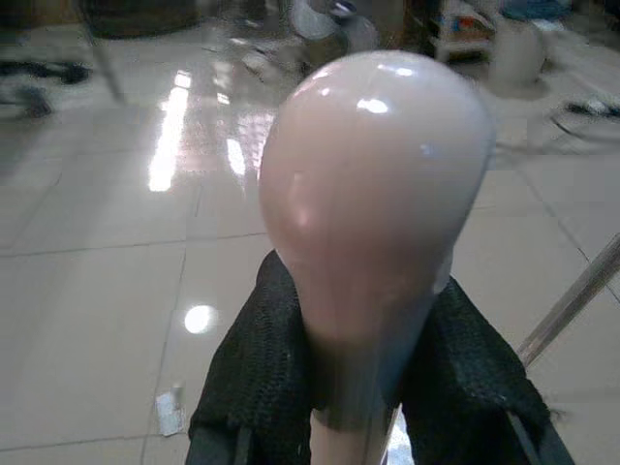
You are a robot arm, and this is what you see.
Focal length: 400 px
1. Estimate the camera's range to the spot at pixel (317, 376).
around 2.7 in
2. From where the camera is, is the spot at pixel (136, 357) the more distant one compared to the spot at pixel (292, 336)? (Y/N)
Y
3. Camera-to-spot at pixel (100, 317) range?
around 35.7 in
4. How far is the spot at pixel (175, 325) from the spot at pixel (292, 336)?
around 35.5 in
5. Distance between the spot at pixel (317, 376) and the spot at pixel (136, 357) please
around 35.1 in
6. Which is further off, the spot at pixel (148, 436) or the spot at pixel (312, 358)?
the spot at pixel (148, 436)
